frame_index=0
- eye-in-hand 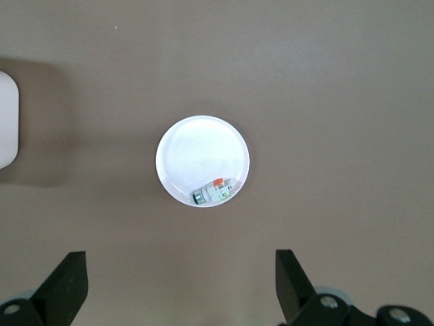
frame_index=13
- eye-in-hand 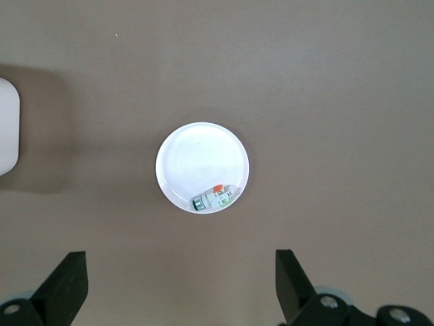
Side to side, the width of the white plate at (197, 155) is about 0.186 metres.
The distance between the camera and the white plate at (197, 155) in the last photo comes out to 0.641 metres.
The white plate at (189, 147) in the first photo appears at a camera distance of 0.639 metres.
